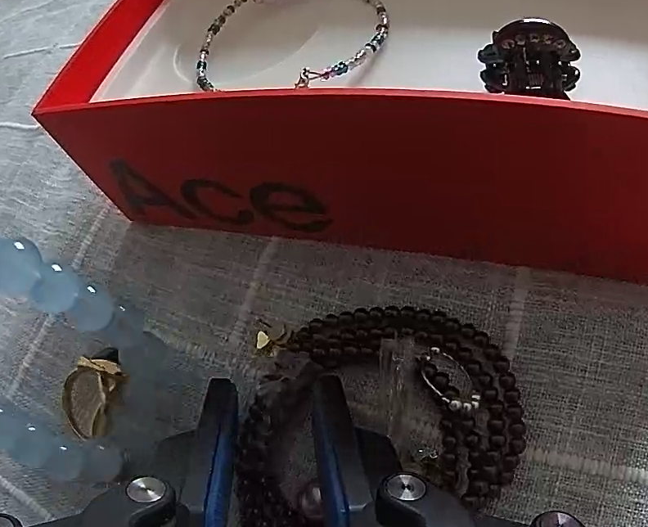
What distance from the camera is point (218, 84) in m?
0.14

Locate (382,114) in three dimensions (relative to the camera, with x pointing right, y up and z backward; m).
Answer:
(0.011, 0.028, -0.091)

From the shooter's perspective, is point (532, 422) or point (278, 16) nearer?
point (532, 422)

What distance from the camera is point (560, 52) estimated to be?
0.321 ft

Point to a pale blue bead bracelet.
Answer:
[29, 344]

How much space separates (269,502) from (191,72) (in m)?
0.12

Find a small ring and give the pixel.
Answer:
(443, 373)

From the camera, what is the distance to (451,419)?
0.11 meters

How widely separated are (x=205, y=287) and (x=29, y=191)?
115 mm

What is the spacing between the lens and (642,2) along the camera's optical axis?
106 mm

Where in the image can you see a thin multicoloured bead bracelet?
[295, 33]

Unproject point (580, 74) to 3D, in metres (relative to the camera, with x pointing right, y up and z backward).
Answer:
(0.061, 0.044, -0.102)

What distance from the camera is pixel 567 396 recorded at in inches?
4.13

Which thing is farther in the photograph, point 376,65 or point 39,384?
point 39,384

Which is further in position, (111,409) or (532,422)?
(111,409)

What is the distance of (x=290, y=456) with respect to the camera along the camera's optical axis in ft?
0.38

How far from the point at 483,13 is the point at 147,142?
95mm

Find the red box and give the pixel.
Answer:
(438, 181)

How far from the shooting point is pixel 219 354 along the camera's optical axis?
134mm

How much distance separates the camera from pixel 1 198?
0.20 metres

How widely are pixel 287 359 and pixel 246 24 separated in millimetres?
101
